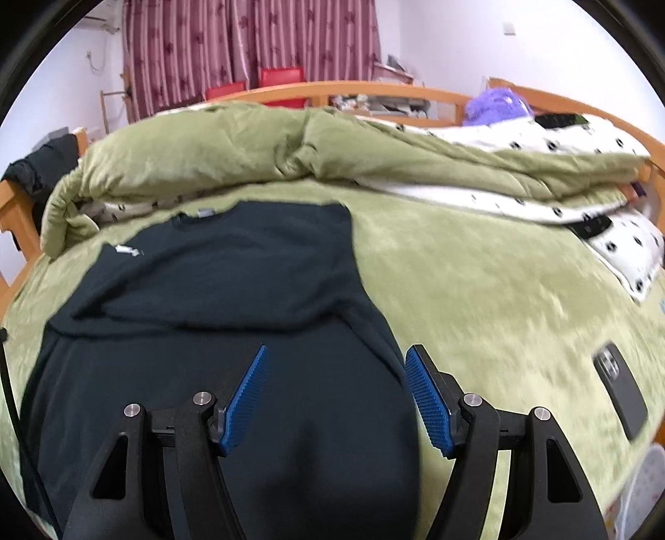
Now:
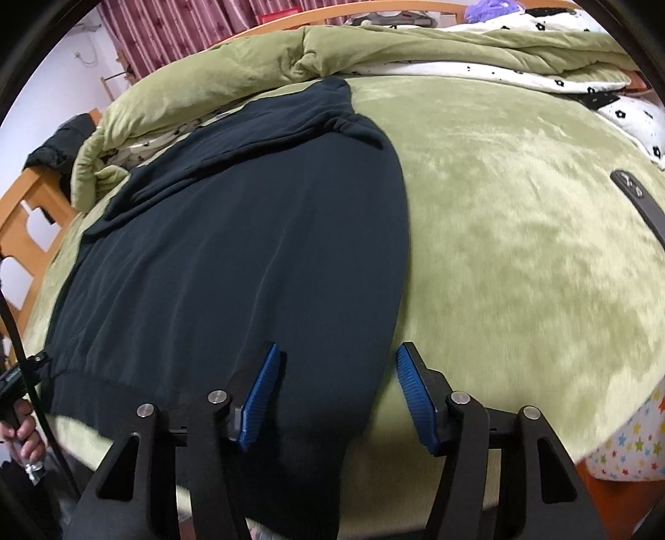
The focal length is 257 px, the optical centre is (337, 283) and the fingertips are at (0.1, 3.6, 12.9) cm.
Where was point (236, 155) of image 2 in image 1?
[228, 328]
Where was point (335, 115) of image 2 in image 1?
[345, 303]
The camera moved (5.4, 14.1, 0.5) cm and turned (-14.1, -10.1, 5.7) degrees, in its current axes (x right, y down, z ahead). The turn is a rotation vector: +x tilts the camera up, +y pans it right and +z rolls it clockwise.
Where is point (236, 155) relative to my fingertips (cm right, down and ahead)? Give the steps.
In image 1: (228, 328)
Lens distortion: too large to triangulate
Depth by eye ≈ 25.8 cm
Right of the camera ≈ -11.9 cm
Down from the camera ≈ -15.0 cm
Offset = (right, down, depth) − fingertips = (-11.9, -15.0, 25.8) − (0.1, 3.6, 12.9) = (-12.0, -18.6, 12.9) cm
Between the fingers? no
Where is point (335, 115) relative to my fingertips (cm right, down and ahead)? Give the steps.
In image 1: (345, 303)
Lens distortion: too large to triangulate
Depth by eye ≈ 24.4 cm
Right of the camera ≈ -0.3 cm
Down from the camera ≈ -18.9 cm
Offset = (right, down, depth) − fingertips = (-0.3, -18.9, 24.4) − (0.1, 3.6, 12.9) = (-0.4, -22.5, 11.5) cm
Between the fingers? no
